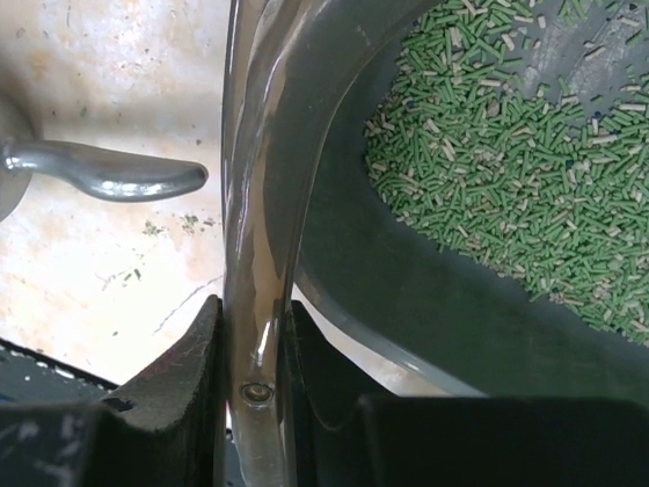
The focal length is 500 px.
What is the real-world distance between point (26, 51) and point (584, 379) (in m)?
0.28

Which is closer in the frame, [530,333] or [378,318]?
[378,318]

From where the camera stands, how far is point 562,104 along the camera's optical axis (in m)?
0.18

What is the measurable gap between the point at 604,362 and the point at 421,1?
0.617 feet

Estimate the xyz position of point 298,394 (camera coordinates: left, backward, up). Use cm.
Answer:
(0.4, -8.0, -2.4)

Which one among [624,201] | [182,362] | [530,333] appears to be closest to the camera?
[182,362]

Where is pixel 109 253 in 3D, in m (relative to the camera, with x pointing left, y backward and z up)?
(0.119, -0.267, -0.006)

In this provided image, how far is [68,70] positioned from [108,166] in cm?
6.6

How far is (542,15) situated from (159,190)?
0.14 meters

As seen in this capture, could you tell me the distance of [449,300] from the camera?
8.03 inches

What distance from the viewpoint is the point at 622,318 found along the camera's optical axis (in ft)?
0.71

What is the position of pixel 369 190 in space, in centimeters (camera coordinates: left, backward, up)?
(-1.8, -21.2, 2.2)

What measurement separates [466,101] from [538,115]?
0.082ft

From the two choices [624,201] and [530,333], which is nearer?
[624,201]

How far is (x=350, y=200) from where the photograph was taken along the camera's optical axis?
0.679 ft

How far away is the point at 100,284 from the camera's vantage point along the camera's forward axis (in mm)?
282

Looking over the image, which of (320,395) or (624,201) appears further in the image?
(624,201)

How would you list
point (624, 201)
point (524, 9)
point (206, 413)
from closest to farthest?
point (206, 413), point (524, 9), point (624, 201)

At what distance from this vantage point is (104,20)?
0.20 metres

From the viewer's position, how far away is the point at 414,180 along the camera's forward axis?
203mm

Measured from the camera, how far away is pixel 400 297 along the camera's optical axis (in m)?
0.20

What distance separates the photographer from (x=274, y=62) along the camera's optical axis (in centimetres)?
9.1

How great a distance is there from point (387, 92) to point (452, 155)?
3.4cm
